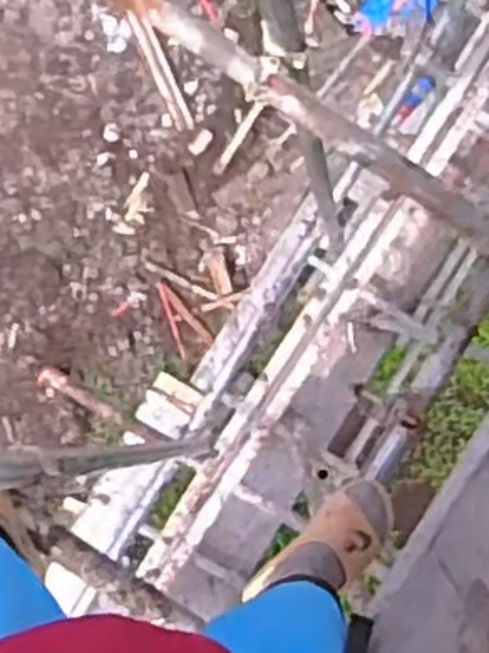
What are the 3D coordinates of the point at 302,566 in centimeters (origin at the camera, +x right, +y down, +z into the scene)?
(8.9, 36.5, 146.2)

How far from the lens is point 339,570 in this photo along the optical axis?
1445mm

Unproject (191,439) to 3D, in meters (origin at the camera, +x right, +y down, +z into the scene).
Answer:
(-0.153, 0.339, 2.927)

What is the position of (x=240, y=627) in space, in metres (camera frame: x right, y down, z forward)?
(-0.003, 0.281, 0.906)

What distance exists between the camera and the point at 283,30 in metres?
1.326

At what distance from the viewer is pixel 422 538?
1004mm

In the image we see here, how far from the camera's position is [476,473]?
0.964 metres

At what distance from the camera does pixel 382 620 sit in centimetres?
93.9

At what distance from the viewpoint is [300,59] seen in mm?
1418

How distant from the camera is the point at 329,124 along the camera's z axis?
4.691ft

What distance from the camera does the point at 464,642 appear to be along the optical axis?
72.5 cm

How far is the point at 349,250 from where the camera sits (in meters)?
2.910
